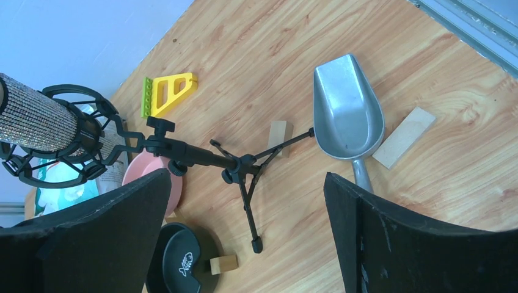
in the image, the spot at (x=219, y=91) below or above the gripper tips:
above
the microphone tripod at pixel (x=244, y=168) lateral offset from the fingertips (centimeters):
1 left
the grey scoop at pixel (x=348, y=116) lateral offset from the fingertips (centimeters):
13 right
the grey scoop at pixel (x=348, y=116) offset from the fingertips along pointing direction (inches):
7
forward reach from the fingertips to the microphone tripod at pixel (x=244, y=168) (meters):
0.12
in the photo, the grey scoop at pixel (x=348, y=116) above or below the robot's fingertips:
above
